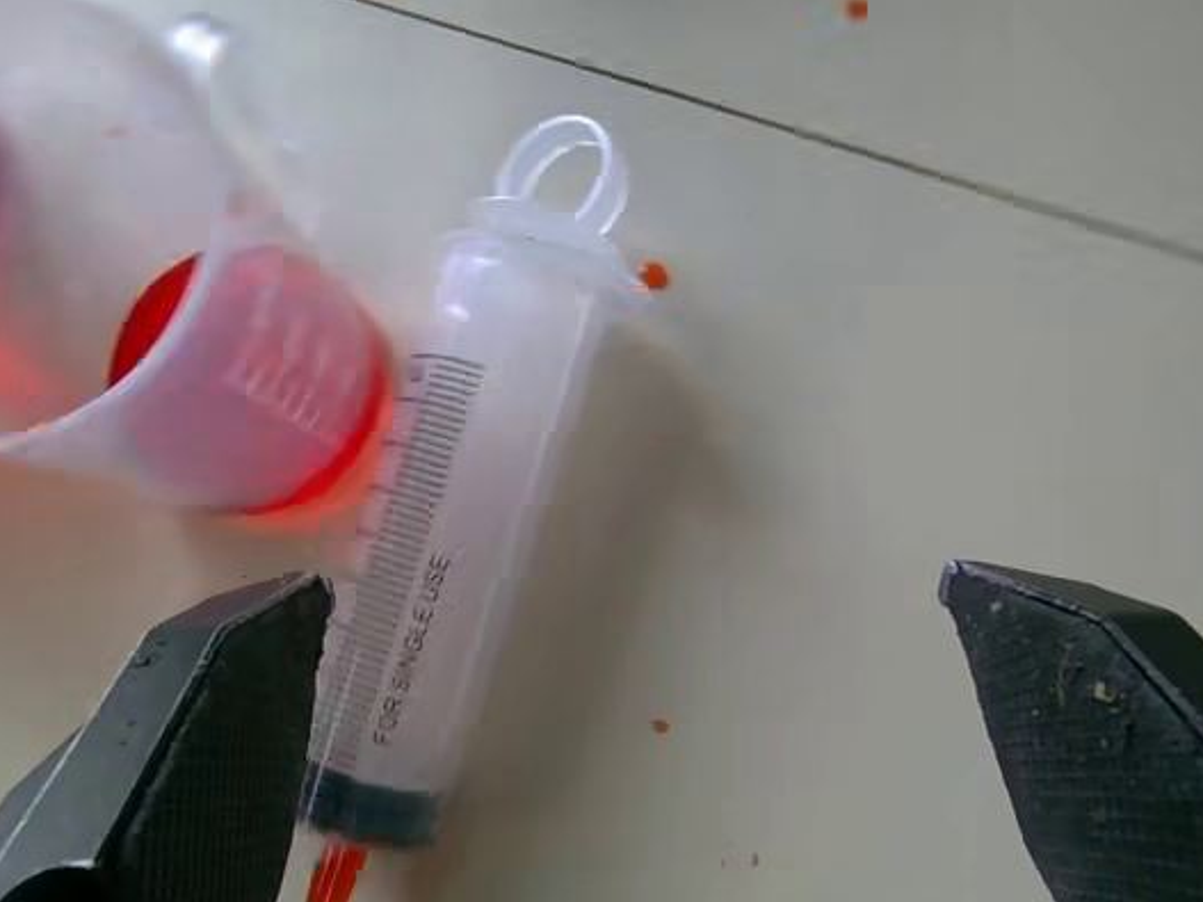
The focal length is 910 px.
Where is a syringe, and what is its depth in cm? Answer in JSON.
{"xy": [533, 279], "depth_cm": 20.1}
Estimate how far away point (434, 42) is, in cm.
24.3
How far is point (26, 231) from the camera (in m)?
0.245
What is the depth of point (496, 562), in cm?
20.0
